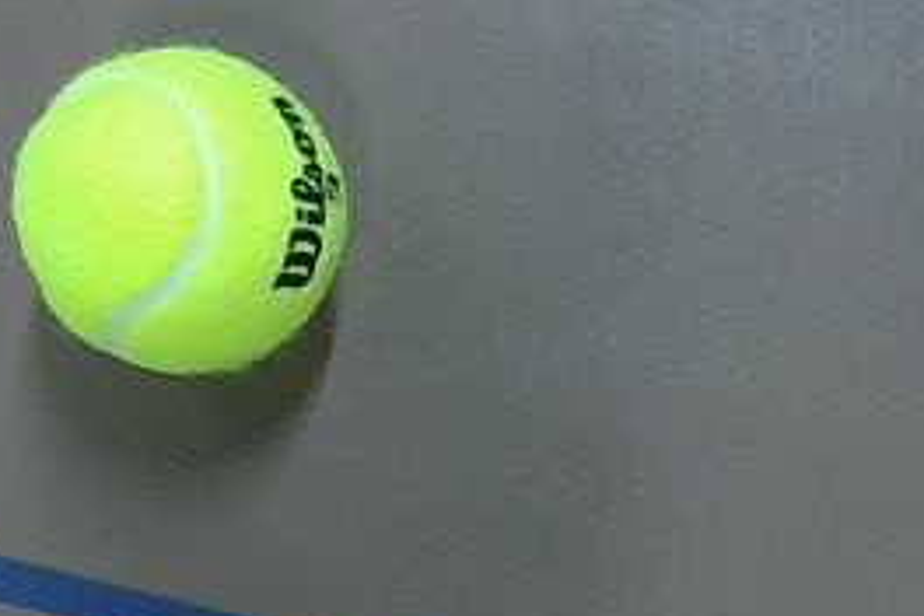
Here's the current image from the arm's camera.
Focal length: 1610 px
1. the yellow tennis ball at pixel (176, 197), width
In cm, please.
About 6.6 cm
